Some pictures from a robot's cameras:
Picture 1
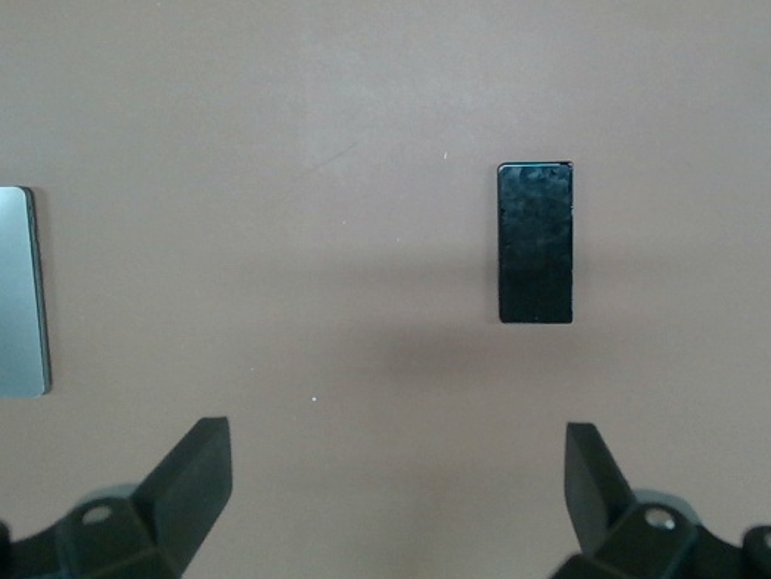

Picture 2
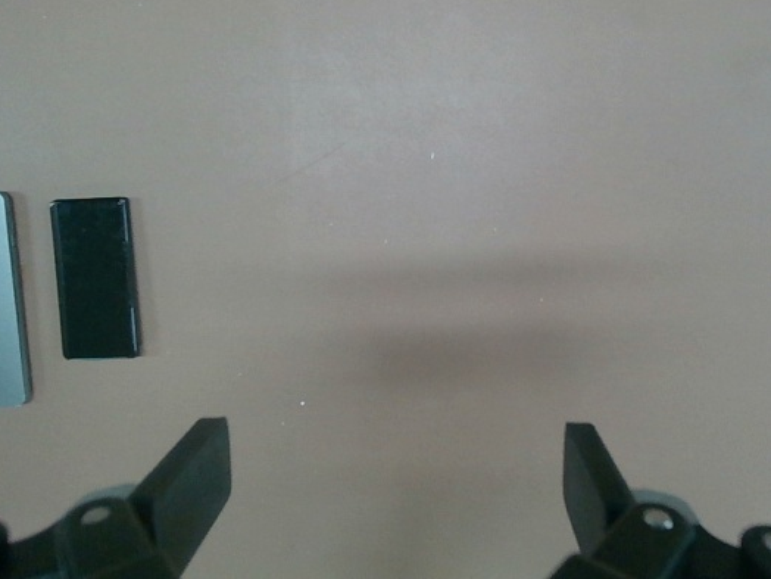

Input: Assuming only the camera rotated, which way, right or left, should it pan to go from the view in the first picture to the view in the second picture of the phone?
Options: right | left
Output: right
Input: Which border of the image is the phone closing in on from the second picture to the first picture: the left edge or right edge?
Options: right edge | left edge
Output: right edge
